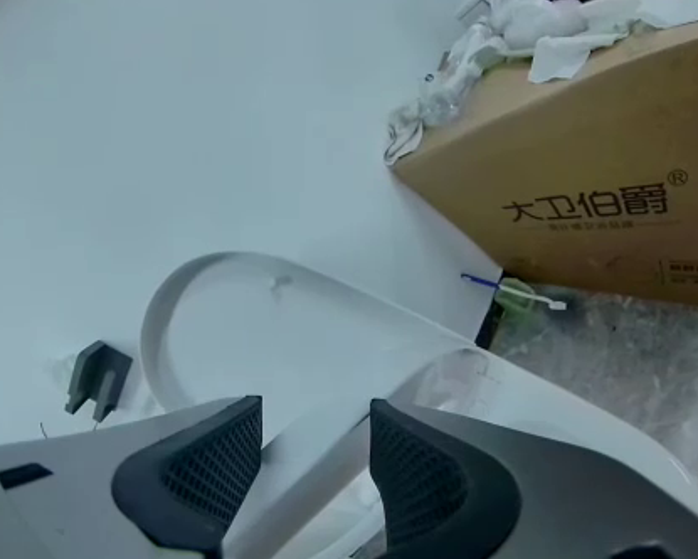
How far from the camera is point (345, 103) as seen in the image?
58.9 cm

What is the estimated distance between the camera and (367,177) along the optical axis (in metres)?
0.64

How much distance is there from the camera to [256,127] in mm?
511

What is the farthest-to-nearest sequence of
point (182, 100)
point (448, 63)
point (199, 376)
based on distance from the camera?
1. point (448, 63)
2. point (182, 100)
3. point (199, 376)

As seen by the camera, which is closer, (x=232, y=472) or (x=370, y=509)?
(x=232, y=472)

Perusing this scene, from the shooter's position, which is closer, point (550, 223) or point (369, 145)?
point (550, 223)

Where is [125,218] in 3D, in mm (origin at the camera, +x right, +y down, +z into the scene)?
(-473, -132, 418)

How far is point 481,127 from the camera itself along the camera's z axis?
379mm

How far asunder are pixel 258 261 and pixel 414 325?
0.29 m

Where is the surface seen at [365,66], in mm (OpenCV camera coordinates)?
(60, -601, 600)

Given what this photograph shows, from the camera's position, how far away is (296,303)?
0.41 meters

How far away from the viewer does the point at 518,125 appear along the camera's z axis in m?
0.33

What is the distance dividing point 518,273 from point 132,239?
3.686 ft

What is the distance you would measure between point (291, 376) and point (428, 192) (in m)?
0.56

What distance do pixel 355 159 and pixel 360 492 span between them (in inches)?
29.50

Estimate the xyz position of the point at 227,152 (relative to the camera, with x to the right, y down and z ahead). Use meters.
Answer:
(-0.265, -0.285, 0.494)

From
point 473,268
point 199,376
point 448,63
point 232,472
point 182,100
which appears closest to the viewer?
point 232,472

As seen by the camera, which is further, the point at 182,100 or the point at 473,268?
the point at 473,268

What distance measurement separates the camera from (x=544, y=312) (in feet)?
2.47

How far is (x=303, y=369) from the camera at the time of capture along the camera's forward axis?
1.352 feet

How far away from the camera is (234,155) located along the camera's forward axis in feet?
1.64

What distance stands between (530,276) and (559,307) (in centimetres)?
14.8

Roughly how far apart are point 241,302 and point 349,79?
24.98 inches
